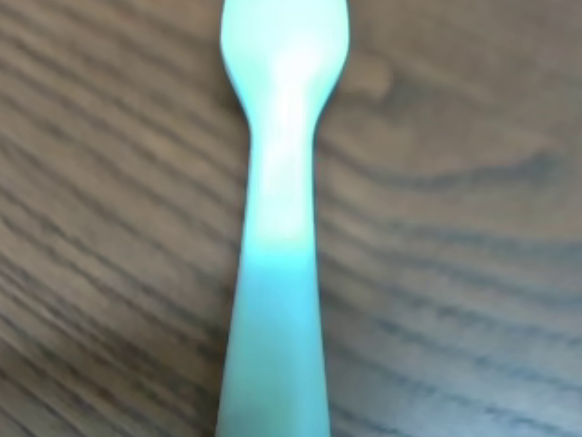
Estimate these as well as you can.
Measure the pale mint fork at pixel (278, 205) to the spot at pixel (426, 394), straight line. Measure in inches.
1.8 inches
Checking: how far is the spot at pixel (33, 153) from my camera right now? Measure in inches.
5.1 inches
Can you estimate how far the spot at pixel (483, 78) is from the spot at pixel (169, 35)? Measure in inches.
2.9 inches
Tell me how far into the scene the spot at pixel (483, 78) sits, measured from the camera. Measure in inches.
5.4 inches
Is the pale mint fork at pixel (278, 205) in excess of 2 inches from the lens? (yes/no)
yes
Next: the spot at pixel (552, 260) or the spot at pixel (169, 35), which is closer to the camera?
the spot at pixel (552, 260)
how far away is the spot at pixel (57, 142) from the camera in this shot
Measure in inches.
5.1 inches
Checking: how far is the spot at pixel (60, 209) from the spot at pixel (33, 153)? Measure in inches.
0.6 inches
